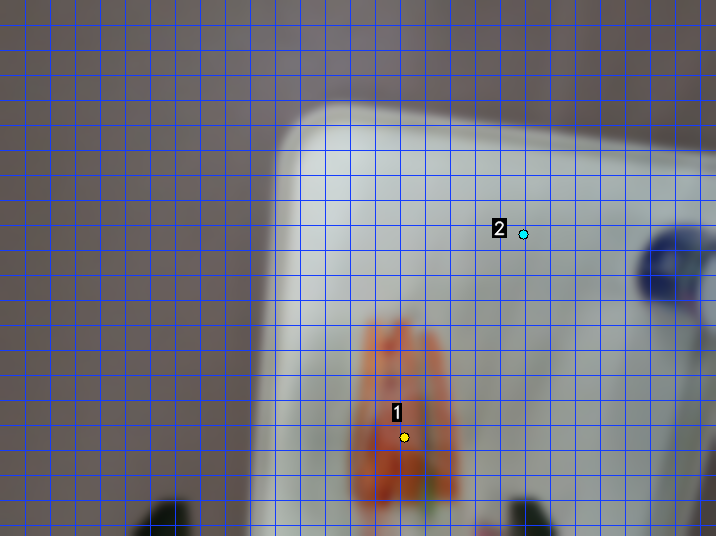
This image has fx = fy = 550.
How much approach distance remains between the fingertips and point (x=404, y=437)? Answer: Roughly 7.2 cm ahead of the tips.
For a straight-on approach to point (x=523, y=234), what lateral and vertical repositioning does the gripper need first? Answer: Move the gripper 8.3 cm to the right and 8.0 cm up.
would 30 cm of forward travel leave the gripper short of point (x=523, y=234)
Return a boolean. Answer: false
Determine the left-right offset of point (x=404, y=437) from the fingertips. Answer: Roughly 1.6 cm to the right.
